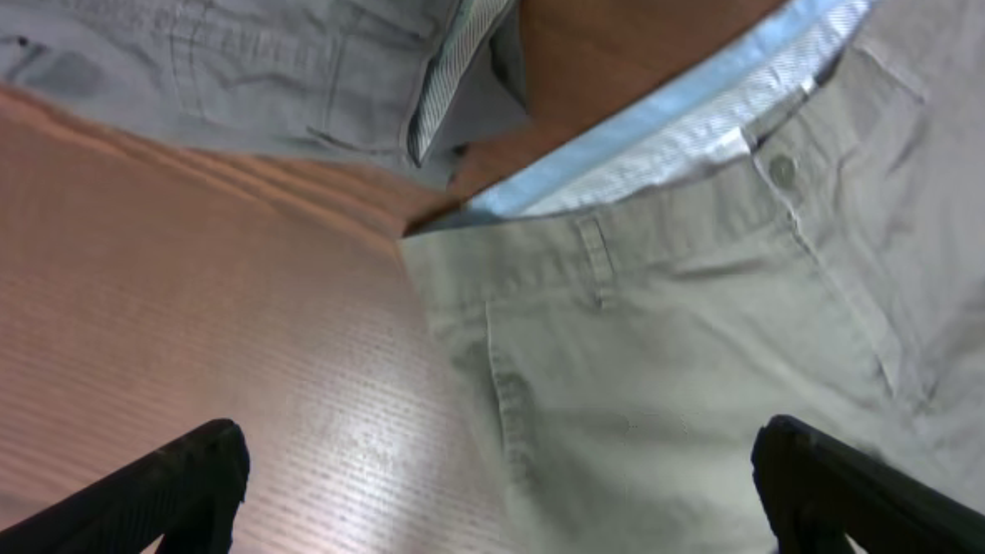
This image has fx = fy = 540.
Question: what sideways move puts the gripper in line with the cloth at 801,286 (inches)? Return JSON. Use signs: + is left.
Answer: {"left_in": -6.6}

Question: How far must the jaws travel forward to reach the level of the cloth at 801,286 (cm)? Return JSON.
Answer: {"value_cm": 19.4}

